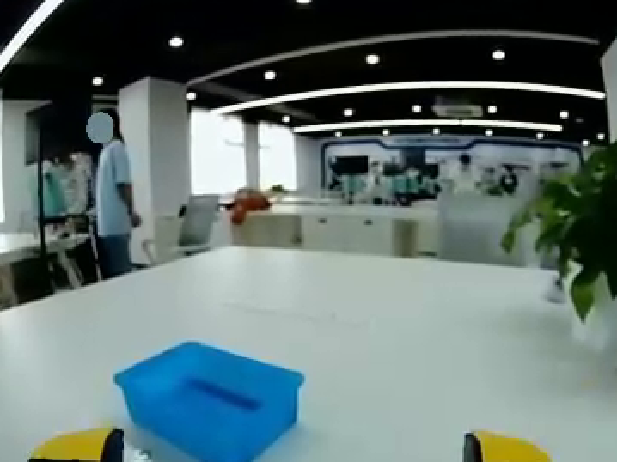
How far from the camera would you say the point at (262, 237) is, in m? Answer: 3.333
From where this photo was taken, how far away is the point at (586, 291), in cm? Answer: 38.9
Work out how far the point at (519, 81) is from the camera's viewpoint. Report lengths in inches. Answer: 155.3
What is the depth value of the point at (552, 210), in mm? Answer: 465
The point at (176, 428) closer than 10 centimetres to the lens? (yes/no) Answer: no
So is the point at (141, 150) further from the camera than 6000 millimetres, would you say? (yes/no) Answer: no
